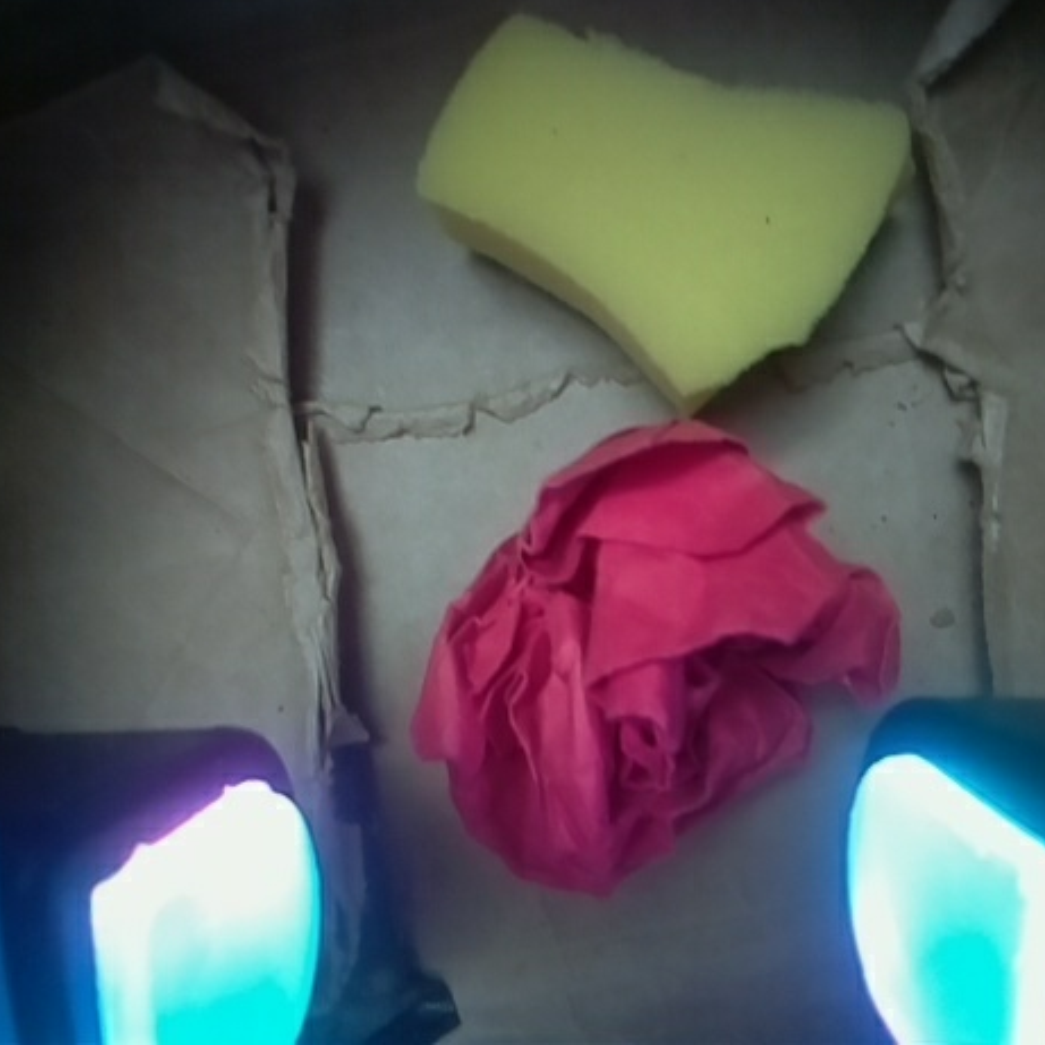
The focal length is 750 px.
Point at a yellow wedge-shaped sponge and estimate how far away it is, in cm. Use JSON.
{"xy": [665, 193], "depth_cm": 8.9}
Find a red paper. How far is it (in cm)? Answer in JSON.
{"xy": [640, 649], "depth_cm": 7.4}
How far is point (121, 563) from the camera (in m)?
0.121
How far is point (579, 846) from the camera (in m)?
0.083
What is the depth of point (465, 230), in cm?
9.9
